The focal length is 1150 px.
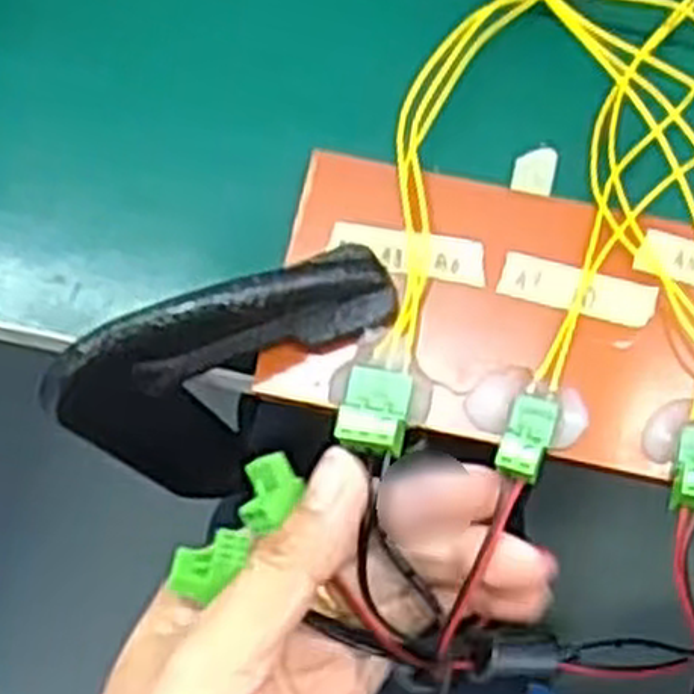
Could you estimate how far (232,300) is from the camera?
302mm

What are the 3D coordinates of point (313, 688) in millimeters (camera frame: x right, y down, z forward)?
(-10, 99, 328)

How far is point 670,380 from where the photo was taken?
0.306 m

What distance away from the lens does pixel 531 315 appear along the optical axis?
31.8cm

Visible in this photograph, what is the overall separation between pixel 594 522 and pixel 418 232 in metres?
0.729

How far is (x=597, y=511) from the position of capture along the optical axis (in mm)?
1001

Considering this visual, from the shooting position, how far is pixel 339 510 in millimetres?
297

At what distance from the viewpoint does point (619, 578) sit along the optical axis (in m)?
0.970

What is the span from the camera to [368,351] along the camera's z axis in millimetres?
318

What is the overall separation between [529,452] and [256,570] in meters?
0.076

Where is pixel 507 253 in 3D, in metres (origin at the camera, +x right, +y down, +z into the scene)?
(0.045, -0.026, 0.325)

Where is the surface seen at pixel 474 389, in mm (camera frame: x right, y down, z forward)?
(35, 12, 315)

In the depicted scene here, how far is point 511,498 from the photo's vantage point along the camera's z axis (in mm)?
300

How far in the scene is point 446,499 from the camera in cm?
30.7
